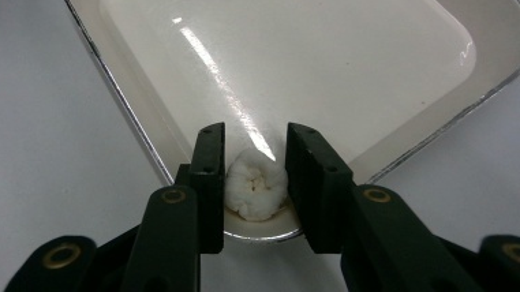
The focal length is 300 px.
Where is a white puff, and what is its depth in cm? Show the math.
Pixel: (255, 184)
Endpoints: (229, 169), (280, 204)
Apparent span = √((280 − 229)² + (204 − 169)²) = 62 px
True span ≈ 1.8 cm
Distance from the camera = focal length × true span ÷ apparent span = 300 × 1.8 ÷ 62 = 8.7 cm
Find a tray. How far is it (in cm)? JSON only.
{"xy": [362, 51], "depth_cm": 12.8}
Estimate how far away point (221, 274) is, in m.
0.103
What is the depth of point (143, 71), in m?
0.127
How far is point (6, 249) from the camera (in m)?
0.106
